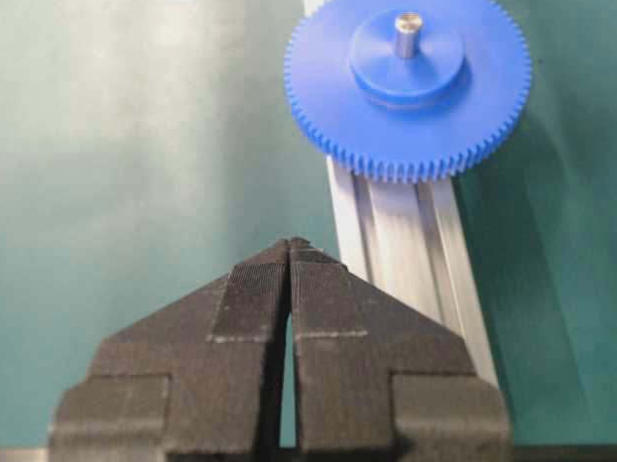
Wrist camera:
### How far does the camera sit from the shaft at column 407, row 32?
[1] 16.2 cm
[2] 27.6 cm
2

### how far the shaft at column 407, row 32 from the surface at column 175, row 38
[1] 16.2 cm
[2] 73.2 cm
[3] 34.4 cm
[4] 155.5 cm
1

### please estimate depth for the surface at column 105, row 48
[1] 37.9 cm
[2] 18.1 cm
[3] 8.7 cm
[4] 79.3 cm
1

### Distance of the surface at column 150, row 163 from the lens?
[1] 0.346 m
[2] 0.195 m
1

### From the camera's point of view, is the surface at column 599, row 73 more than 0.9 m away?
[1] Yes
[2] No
2

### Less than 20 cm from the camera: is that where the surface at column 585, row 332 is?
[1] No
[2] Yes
1

